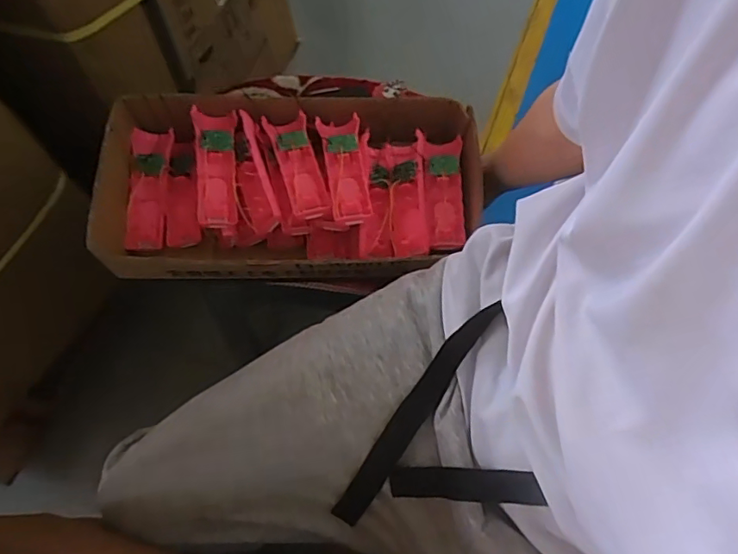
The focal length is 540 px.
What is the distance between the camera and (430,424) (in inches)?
17.43

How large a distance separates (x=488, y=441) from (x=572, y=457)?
0.241 ft

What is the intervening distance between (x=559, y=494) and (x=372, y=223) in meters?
0.361

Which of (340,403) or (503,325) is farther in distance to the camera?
(340,403)

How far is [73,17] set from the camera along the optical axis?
2.492ft

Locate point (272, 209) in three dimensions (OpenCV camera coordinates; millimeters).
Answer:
(-109, -77, 630)

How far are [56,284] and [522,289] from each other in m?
0.878

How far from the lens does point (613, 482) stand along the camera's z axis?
0.310 metres

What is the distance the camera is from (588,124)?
27.6cm

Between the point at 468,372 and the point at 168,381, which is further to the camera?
the point at 168,381

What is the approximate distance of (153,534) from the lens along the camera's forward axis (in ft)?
1.696

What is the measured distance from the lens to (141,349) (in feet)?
3.707

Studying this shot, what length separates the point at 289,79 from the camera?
0.825 m

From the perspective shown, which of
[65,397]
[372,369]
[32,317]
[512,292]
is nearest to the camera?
[512,292]

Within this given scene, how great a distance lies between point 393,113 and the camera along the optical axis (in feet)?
2.223

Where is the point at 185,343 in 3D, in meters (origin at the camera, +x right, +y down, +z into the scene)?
(-0.380, 0.140, 1.167)

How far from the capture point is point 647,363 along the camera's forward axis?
0.264 meters

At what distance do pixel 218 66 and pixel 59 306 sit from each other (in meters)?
0.528

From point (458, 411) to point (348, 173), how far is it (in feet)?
1.078

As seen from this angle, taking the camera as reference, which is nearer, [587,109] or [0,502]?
[587,109]

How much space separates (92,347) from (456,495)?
2.934 ft

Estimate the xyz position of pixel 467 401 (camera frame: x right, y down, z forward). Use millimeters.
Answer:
(76, 95, 410)

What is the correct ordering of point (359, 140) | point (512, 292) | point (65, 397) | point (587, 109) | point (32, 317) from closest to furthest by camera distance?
point (587, 109) < point (512, 292) < point (359, 140) < point (32, 317) < point (65, 397)
